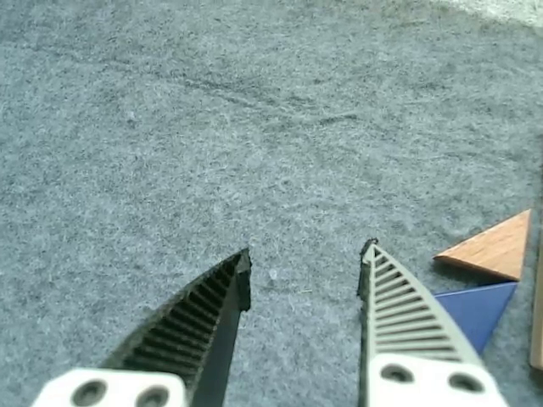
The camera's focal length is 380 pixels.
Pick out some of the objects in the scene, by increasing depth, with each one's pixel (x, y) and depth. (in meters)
blue triangle block: [477, 311], 0.159 m
wooden triangle block: [498, 250], 0.167 m

